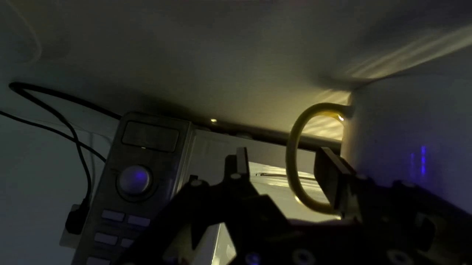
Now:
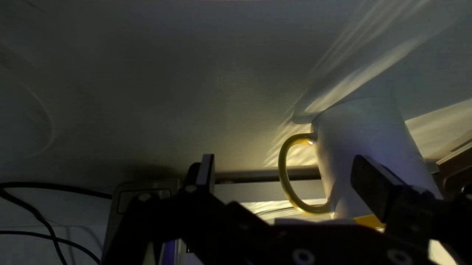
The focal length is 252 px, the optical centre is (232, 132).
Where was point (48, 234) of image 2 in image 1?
[71, 135]
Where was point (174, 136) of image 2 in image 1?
[186, 76]
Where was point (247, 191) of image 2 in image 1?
[260, 149]
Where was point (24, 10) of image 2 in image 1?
out of view
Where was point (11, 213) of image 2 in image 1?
[37, 111]
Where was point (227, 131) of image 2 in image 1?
[247, 83]
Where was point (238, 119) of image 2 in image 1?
[263, 73]
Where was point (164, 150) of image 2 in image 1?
[175, 88]
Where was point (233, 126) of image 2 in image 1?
[255, 79]
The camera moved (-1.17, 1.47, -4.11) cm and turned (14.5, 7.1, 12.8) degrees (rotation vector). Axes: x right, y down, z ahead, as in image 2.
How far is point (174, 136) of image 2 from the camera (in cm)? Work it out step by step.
Match in image 1: (186, 76)
Lens distortion: small
With the camera's turn undone = (186, 76) rotated by (-14.5, -7.1, -12.8) degrees = (150, 155)
Disparity in x = 150 - 174 = -24 px
Pixels from centre = 150 - 232 = -82 px
Depth = (focal length * move right - pixels from centre * move ahead) / disparity = (252 * (-1.17) - (-82) * (-4.11)) / (-24) = (-294.84 - 337.02) / (-24) = -631.86 / (-24) = 26.3 cm
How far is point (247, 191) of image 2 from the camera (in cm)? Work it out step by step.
Match in image 1: (260, 149)
Lens distortion: small
With the camera's turn undone = (260, 149) rotated by (-14.5, -7.1, -12.8) degrees = (240, 211)
Disparity in y = 211 - 191 = 20 px
Pixels from centre = 211 - 132 = 79 px
Depth = (focal length * move down - pixels from centre * move ahead) / disparity = (252 * 1.47 - 79 * (-4.11)) / 20 = (370.44 - (-324.69)) / 20 = 695.13 / 20 = 34.8 cm
